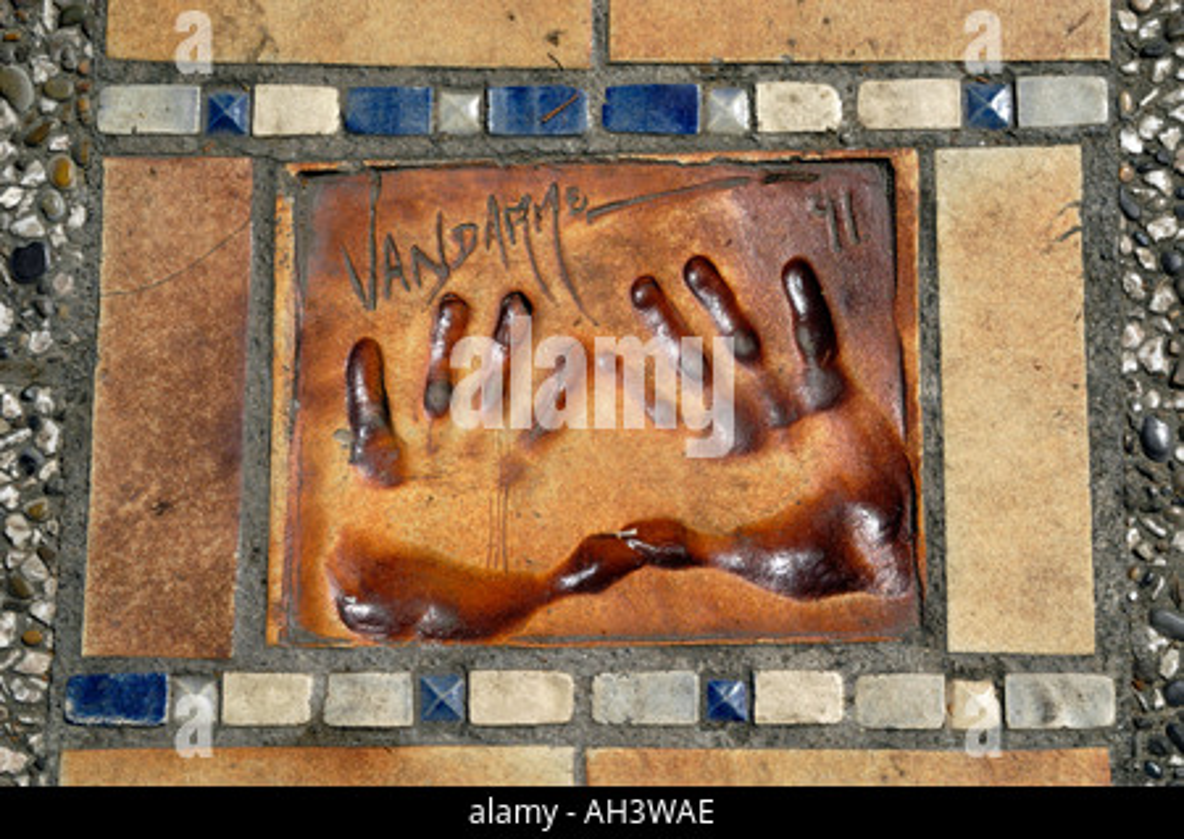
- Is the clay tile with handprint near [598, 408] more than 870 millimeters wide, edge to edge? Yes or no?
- No
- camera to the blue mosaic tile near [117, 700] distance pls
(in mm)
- Around 901 millimeters
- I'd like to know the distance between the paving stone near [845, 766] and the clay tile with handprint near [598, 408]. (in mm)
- Around 244 millimeters
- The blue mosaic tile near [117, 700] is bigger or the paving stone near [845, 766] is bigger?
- The paving stone
